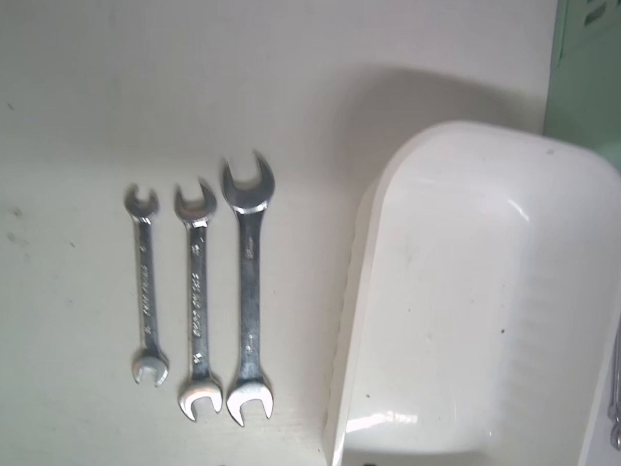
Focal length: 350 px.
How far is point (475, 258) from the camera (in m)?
0.26
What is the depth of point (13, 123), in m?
0.21
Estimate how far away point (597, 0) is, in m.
0.22
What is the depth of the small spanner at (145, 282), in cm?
22.0
